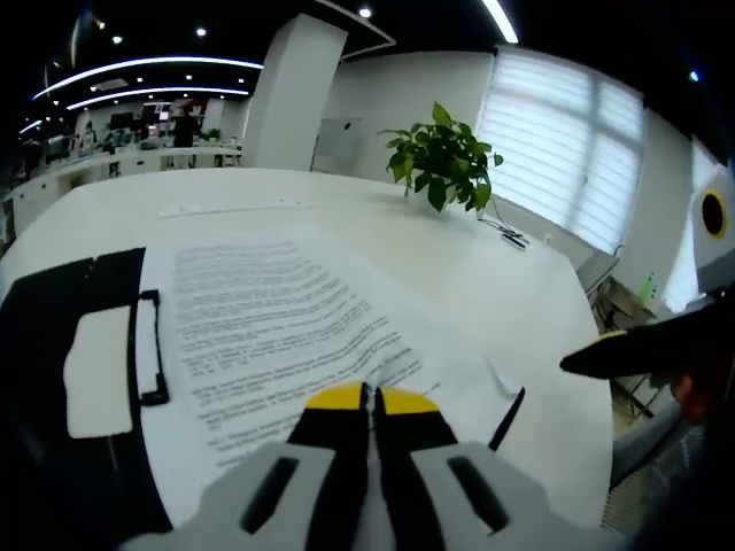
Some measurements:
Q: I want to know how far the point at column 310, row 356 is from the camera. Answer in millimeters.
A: 128 millimeters.
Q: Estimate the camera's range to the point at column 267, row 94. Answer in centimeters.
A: 190.0 centimeters.
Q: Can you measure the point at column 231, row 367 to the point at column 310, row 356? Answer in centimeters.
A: 4.6 centimeters.
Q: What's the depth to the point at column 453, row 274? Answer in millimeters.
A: 326 millimeters.
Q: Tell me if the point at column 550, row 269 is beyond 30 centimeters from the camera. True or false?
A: True.
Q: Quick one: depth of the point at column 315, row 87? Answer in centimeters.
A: 211.5 centimeters.
